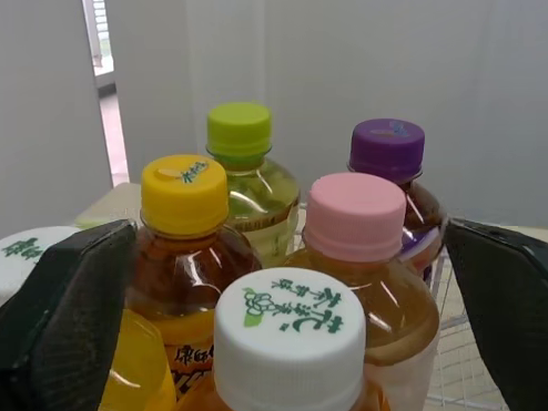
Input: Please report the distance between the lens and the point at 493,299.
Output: 8.5 centimeters
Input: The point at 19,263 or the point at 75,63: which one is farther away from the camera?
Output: the point at 75,63
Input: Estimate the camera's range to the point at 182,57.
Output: 85.5 centimeters
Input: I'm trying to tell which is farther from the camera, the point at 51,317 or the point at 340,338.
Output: the point at 340,338
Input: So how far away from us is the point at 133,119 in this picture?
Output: 97.6 centimeters
